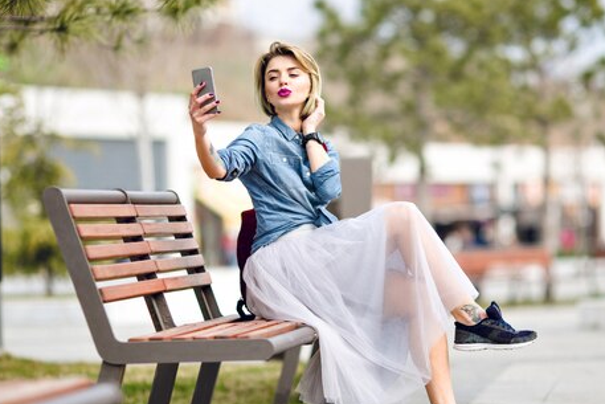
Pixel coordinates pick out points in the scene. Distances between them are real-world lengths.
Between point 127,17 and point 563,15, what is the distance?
70.7ft

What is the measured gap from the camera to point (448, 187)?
5491cm

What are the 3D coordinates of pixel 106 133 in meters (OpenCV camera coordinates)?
(-5.16, -1.81, 37.71)

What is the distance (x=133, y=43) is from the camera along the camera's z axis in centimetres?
847

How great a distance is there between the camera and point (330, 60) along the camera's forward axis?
33.6 m

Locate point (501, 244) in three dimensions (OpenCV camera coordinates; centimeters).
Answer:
(672, 143, 4807)

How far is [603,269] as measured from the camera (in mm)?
37478

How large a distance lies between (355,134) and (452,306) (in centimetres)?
2867

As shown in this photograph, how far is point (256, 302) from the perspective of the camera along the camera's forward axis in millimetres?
5352

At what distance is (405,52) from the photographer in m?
32.2

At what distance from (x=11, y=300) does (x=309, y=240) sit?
18.1 meters

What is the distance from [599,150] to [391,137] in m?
29.5

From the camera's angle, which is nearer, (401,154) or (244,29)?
(401,154)

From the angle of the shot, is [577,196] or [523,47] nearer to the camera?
[523,47]

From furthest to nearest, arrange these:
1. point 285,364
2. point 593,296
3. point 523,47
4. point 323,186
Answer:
point 523,47, point 593,296, point 285,364, point 323,186

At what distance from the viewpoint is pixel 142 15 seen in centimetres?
792

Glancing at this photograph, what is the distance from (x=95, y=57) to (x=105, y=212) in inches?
1105

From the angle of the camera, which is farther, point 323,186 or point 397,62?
point 397,62

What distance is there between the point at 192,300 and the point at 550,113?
549 inches

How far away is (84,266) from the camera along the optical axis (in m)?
4.61

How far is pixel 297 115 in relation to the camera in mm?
5635

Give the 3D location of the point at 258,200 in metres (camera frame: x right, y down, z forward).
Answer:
(-0.17, -0.01, 5.45)

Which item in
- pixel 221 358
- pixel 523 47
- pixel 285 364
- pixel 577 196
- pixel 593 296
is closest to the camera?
pixel 221 358
